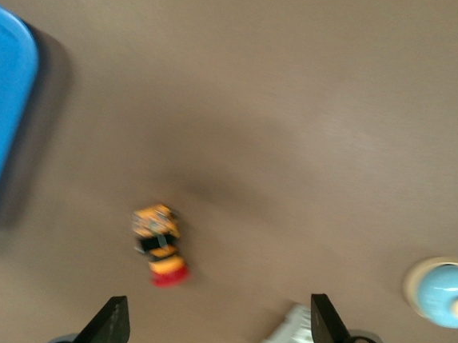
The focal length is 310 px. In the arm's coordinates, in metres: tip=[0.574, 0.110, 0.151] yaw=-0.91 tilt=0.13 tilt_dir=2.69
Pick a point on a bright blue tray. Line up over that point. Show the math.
Bright blue tray: at (9, 50)
Spot straight below the gripper: (245, 220)
Offset right in the image ≈ -0.231 m
Offset up in the image ≈ 0.171 m
Image right, in the arm's axes = (cos(yaw), sin(yaw)) = (cos(-0.91), sin(-0.91)) = (0.614, -0.790)
Image up, in the arm's axes = (-sin(yaw), cos(yaw)) = (0.790, 0.614)
Move = offset right × image right + offset up × image up = -0.231 × (0.614, -0.790) + 0.171 × (0.790, 0.614) = (-0.007, 0.287) m
Target = tip + move = (0.574, 0.110) + (-0.007, 0.287) = (0.567, 0.397) m
Distance to move = √((-0.007)² + 0.287²) = 0.287 m
Lined up before the move (within 0.02 m)? 0.287 ≥ 0.02, so no
